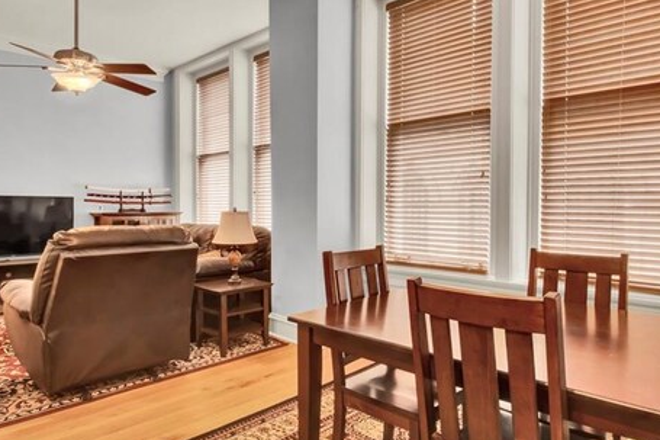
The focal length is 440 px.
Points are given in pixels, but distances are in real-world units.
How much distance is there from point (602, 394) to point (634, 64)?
2.26 metres

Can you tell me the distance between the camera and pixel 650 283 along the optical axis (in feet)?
7.47

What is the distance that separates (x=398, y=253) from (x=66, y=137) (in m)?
4.51

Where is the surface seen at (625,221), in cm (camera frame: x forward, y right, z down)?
(239, 172, 1)

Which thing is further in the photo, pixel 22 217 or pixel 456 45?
pixel 22 217

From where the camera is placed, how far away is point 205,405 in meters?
2.64

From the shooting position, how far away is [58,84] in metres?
3.70

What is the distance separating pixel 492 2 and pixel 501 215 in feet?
4.81

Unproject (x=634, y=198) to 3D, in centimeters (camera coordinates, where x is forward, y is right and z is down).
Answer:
(235, 175, -12)

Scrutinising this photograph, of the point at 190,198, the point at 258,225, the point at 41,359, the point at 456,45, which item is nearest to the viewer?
the point at 41,359

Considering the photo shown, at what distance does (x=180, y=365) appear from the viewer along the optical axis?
3313mm

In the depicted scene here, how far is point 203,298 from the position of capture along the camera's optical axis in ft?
12.8

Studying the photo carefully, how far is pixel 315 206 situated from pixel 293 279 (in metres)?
0.67

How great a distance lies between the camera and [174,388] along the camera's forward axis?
2907 mm

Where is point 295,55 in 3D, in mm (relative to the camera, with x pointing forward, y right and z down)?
(3758, -270, -1355)

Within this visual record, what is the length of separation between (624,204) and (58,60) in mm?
3768

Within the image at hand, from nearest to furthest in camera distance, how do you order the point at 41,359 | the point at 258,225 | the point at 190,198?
the point at 41,359, the point at 258,225, the point at 190,198

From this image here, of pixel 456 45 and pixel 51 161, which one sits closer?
pixel 456 45

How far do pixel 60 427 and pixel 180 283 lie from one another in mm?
1008

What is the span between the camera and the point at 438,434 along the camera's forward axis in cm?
115

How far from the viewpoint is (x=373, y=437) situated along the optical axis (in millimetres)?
2196

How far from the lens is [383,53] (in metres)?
3.75

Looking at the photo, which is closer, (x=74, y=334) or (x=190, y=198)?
(x=74, y=334)
